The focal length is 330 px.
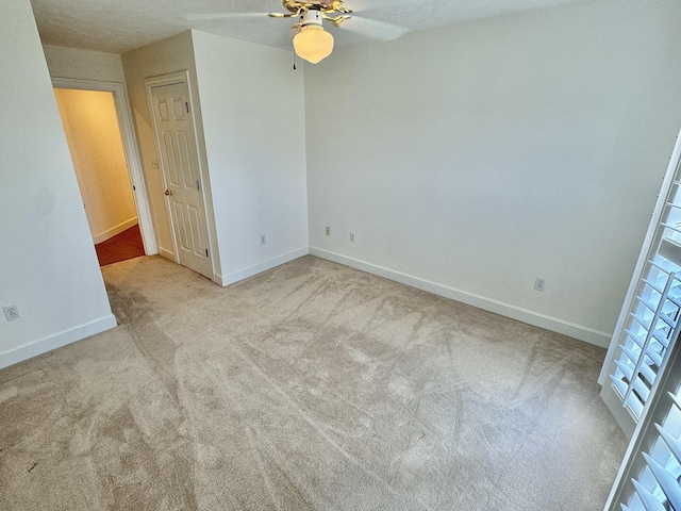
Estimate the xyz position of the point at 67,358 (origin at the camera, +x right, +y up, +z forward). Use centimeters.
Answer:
(-207, -78, 249)

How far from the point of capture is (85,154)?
4.80 m

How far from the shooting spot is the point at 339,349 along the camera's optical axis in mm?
2590

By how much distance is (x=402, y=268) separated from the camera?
3717mm

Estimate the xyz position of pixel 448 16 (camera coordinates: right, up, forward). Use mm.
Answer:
(839, 1856, 2547)

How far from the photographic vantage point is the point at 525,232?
2.80 meters

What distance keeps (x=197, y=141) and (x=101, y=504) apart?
2.87 metres

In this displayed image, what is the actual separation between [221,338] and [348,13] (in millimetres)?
2645

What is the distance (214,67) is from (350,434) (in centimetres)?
325

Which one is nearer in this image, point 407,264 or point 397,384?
point 397,384

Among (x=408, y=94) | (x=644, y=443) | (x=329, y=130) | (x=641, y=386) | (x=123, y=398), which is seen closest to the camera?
(x=644, y=443)

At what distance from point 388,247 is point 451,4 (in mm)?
2231

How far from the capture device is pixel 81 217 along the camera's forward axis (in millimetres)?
2547

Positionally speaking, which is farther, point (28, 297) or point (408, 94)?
point (408, 94)

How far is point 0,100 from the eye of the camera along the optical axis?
2.08m

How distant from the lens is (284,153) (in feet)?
13.0

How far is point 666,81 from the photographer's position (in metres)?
2.05

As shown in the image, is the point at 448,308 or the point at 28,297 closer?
the point at 28,297

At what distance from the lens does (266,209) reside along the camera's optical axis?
12.8 feet

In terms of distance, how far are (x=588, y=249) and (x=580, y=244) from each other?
0.22 ft

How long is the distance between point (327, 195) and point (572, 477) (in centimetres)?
341

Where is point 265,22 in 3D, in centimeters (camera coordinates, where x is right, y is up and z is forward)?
(-61, 189, 266)

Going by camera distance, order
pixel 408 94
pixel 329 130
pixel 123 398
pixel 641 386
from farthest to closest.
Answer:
1. pixel 329 130
2. pixel 408 94
3. pixel 123 398
4. pixel 641 386
